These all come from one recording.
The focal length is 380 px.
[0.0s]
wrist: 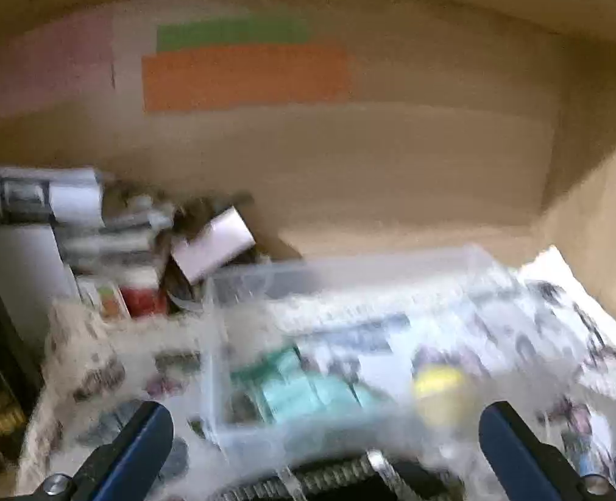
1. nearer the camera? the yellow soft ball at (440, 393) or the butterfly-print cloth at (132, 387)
the yellow soft ball
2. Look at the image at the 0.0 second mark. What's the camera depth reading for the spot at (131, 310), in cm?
29.5 cm
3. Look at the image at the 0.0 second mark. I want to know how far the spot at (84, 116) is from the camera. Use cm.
31.3 cm
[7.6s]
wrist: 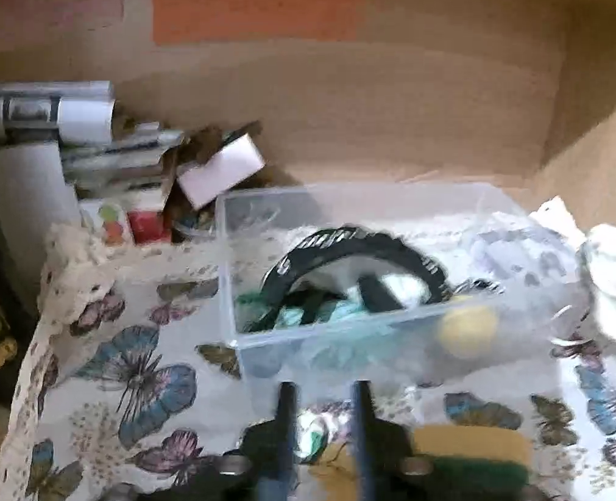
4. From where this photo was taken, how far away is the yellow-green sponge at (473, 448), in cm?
14.7 cm
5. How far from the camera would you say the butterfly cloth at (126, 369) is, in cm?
22.3 cm
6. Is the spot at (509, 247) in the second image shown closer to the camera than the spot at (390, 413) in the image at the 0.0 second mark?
no
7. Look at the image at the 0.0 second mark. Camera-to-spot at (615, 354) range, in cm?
29.6 cm
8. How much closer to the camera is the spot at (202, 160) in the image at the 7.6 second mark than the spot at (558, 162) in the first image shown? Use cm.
14.3 cm
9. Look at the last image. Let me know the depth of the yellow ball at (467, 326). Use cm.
20.0 cm
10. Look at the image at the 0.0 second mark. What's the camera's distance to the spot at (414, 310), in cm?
37.4 cm
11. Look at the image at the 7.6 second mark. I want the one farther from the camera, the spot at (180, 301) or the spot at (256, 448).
the spot at (180, 301)
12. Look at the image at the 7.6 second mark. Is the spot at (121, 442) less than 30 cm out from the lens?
yes
